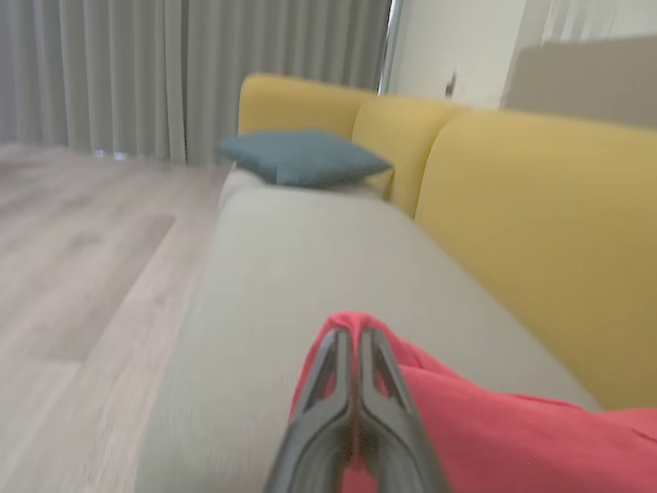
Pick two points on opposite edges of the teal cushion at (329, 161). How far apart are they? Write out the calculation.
Physical size ≈ 62.2 cm
Edge pixels: (218, 151), (391, 167)
Size in the image = √((391 − 218)² + (167 − 151)²) = 174 px
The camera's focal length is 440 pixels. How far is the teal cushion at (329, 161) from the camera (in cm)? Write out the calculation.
Depth = focal length × physical size ÷ size in the image = 440 × 62.2 ÷ 174 = 157.3 cm
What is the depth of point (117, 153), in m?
3.168
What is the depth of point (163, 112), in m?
3.116
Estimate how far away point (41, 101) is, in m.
2.945
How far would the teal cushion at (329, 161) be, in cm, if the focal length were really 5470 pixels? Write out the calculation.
Depth = focal length × physical size ÷ size in the image = 5470 × 62.2 ÷ 174 = 1955.4 cm
